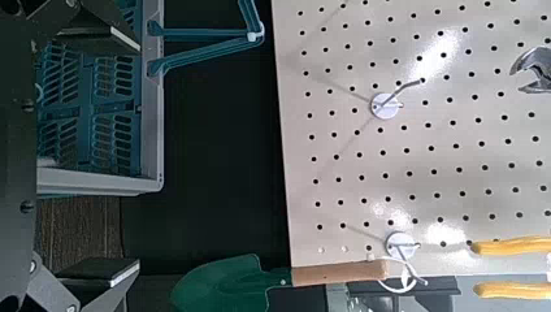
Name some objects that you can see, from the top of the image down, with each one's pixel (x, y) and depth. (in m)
1. white hook: [384, 105]; 0.354 m
2. blue plastic basket: [89, 112]; 0.293 m
3. white pegboard: [410, 116]; 0.351 m
4. yellow-handled pliers: [525, 245]; 0.240 m
5. white hook: [399, 245]; 0.337 m

